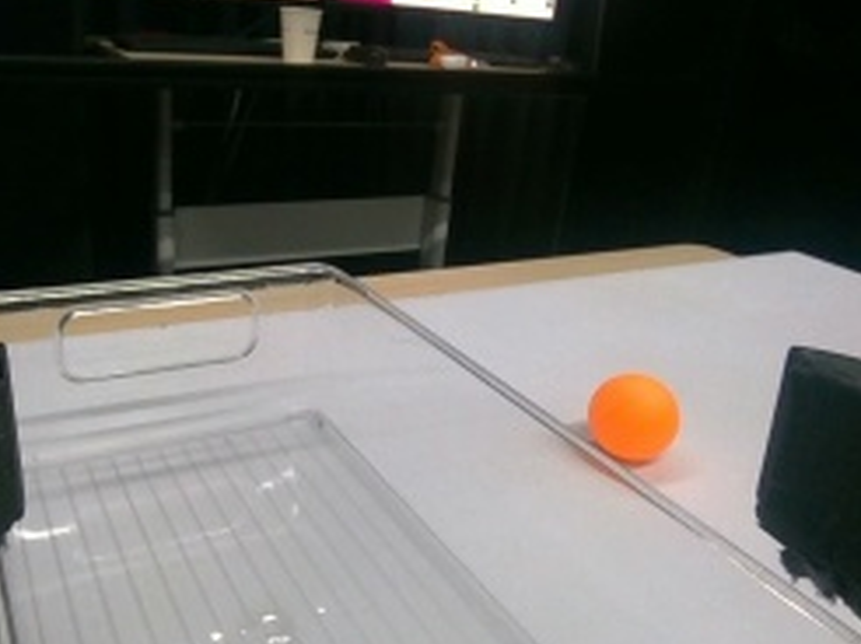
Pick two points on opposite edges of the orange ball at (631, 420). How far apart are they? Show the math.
True size ≈ 3.9 cm
Edges: (589, 420), (677, 420)
Size in the image = 677 - 589 = 88 px
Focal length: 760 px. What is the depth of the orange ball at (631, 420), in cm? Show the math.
Distance from the camera = focal length · true size / size in the image = 760 · 3.9 / 88 = 33.7 cm
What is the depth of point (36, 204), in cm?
139.4
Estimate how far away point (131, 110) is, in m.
1.652
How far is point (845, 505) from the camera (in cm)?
7.3
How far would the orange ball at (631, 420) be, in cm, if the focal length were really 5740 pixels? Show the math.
Distance from the camera = focal length · true size / size in the image = 5740 · 3.9 / 88 = 254.4 cm
